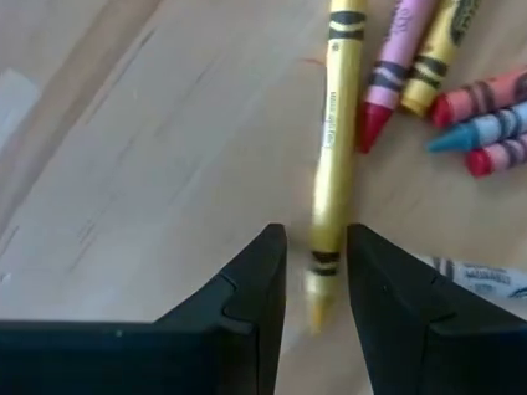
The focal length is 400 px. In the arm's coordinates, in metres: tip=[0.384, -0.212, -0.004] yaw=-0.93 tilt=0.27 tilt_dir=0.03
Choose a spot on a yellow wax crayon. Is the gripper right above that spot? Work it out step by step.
Yellow wax crayon: at (332, 145)
Spot straight below the gripper: (320, 244)
Offset right in the picture ≈ 0.003 m
Offset up in the picture ≈ 0.027 m
Picture right, in the arm's axes = (cos(yaw), sin(yaw)) = (cos(-0.93), sin(-0.93)) = (0.598, -0.802)
Picture up, in the arm's axes = (-sin(yaw), cos(yaw)) = (0.802, 0.598)
Move = offset right × picture right + offset up × picture up = 0.003 × (0.598, -0.802) + 0.027 × (0.802, 0.598) = (0.023, 0.014) m
Goal = tip + move = (0.384, -0.212) + (0.023, 0.014) = (0.407, -0.198) m
Length of the move = √(0.023² + 0.014²) = 0.027 m
Lined up (within 0.02 m)? 0.027 ≥ 0.02, so no
